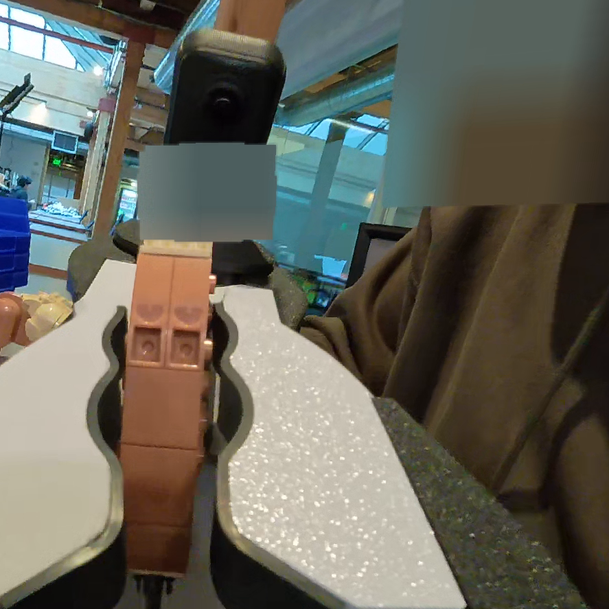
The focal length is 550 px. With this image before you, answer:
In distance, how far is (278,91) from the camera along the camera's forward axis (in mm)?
233

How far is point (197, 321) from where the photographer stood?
0.362 ft

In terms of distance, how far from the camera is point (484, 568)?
0.07 metres

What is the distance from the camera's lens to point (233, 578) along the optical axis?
70mm

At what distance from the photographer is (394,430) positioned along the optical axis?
3.63 inches
